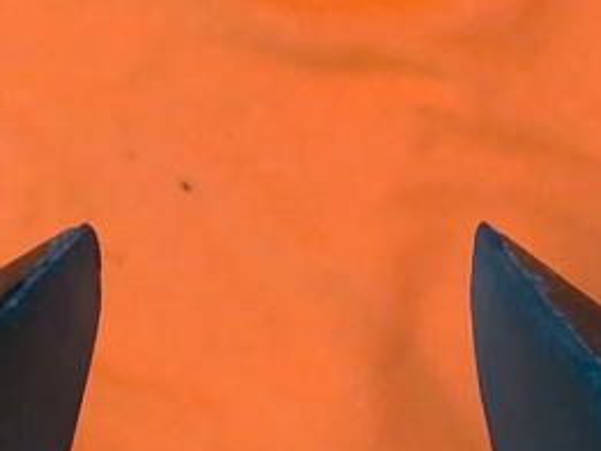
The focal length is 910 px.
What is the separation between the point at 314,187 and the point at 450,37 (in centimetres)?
6.2

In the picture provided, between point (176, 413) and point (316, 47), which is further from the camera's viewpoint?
point (176, 413)

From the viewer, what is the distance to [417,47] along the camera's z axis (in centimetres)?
26.2

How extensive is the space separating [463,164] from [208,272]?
3.56 inches

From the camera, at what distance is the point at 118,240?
0.305 meters

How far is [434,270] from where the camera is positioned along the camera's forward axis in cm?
27.4

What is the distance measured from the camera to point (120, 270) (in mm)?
307

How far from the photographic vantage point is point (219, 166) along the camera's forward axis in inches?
11.35

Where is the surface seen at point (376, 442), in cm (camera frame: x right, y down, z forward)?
(2.4, 6.7, 29.1)

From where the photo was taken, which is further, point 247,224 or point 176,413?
point 176,413

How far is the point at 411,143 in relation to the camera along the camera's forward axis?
26.8cm

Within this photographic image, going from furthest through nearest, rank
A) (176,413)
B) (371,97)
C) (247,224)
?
1. (176,413)
2. (247,224)
3. (371,97)

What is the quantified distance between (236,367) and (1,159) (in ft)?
0.355

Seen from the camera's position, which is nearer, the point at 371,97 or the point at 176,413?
the point at 371,97

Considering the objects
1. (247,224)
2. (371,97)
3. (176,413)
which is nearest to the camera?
(371,97)

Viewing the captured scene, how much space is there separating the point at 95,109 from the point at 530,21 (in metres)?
0.142

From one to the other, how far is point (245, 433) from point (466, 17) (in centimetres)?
15.1

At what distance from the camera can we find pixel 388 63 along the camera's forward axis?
26.5cm

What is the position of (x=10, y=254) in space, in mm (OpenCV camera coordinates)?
(-101, 10, 320)

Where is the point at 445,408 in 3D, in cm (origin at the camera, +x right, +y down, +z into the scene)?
(4.4, 5.5, 28.1)

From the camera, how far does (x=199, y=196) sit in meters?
0.293

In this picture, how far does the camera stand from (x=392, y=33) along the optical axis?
263 mm

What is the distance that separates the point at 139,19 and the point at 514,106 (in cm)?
12.1
